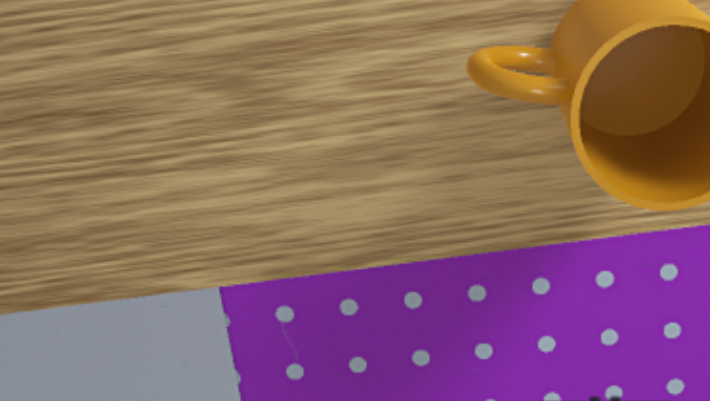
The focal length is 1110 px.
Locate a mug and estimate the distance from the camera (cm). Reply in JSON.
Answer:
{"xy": [644, 96], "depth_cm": 47.3}

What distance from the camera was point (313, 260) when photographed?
1.687ft

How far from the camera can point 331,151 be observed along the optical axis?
0.497 metres

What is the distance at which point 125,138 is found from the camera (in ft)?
1.650

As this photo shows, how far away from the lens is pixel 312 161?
1.638 feet

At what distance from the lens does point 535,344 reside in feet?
1.703

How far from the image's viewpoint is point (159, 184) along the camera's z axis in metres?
0.508

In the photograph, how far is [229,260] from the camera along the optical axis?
51.7 centimetres

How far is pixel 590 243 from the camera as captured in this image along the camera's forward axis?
1.643 feet
